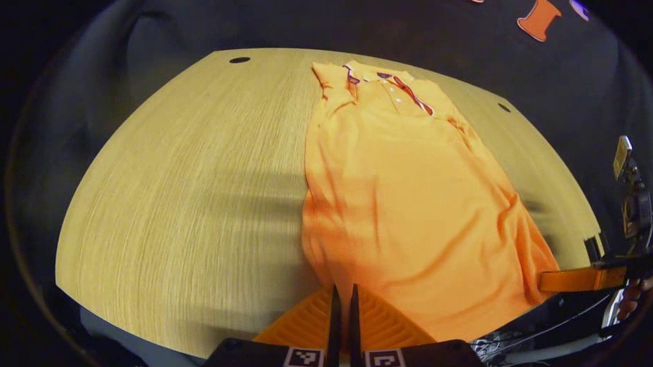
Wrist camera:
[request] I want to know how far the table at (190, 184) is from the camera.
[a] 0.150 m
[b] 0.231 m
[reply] b
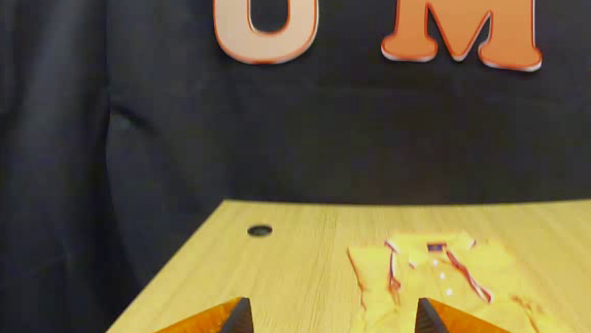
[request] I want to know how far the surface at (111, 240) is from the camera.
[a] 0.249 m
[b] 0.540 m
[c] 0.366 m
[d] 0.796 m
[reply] d
